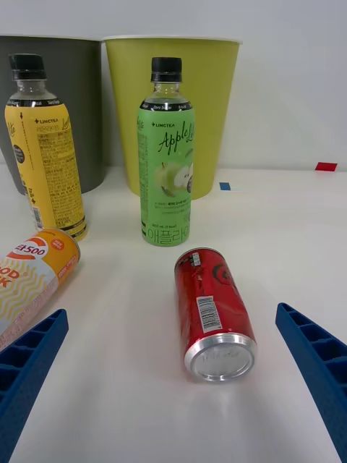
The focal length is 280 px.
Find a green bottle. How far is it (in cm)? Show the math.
Location: (167, 165)
Edges: (165, 57), (165, 246)
Apparent span = 246 − 57 = 189 px
Actual span ≈ 20.4 cm
Depth = focal length × actual span / apparent span = 280 × 20.4 / 189 = 30.2 cm
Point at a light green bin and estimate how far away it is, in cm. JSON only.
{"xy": [210, 101], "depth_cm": 40.0}
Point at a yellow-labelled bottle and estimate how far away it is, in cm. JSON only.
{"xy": [45, 158], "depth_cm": 29.5}
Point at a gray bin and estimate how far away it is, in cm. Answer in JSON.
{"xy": [81, 87], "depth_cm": 40.5}
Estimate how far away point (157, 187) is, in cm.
31.7
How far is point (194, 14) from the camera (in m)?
0.47
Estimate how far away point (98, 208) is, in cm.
44.6
